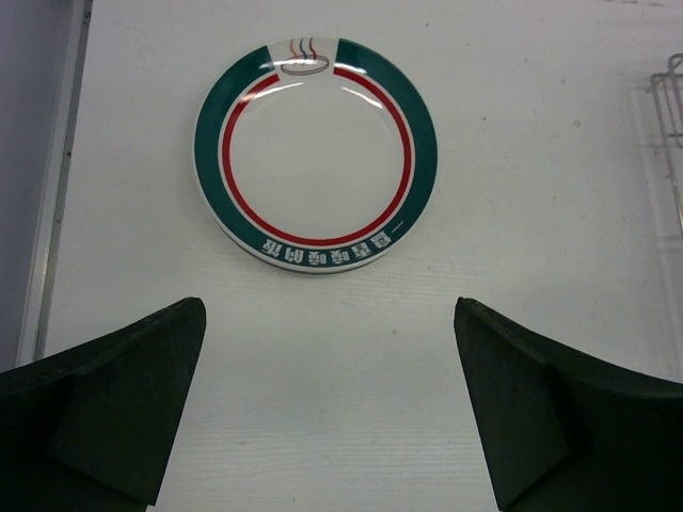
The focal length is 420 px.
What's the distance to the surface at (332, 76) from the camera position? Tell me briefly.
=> It's 0.362 meters away.
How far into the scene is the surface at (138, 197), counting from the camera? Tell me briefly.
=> I'd estimate 0.349 meters.
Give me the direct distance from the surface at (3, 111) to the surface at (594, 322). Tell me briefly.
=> Approximately 0.538 meters.
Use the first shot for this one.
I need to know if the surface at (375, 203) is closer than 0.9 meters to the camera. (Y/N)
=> Y
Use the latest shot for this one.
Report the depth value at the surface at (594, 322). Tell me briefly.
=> 0.383 meters from the camera.
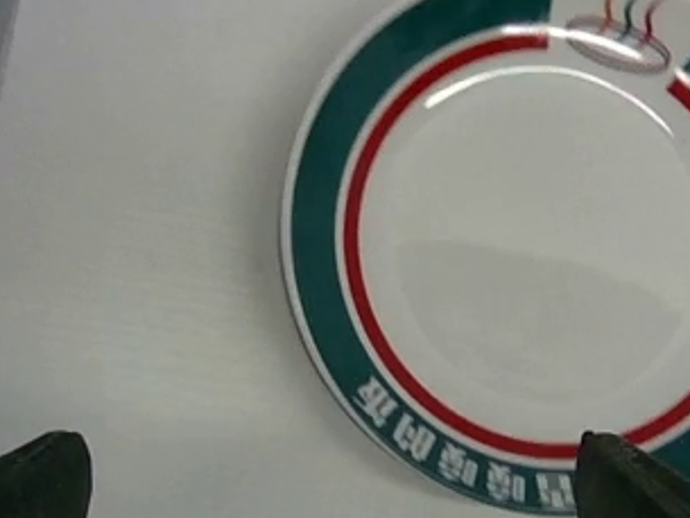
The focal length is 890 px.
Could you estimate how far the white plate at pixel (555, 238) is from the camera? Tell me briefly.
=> I'd estimate 0.334 meters.
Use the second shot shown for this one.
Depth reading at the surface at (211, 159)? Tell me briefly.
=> Roughly 0.334 meters.
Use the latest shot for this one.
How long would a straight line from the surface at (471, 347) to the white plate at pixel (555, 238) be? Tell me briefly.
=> Around 0.052 meters, point to point.
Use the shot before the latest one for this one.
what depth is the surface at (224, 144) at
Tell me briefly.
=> Around 0.342 meters.
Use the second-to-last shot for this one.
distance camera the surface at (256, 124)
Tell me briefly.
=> The camera is 0.356 meters from the surface at (256, 124).
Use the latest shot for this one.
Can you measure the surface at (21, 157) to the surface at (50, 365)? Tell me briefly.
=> Around 0.076 meters.
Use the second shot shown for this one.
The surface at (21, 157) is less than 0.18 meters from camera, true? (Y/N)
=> N
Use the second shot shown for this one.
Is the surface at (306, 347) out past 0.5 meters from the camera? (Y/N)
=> N
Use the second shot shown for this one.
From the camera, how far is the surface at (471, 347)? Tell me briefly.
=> 0.324 meters from the camera.
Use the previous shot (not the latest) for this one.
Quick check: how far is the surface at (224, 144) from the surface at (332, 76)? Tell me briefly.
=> ~0.111 meters
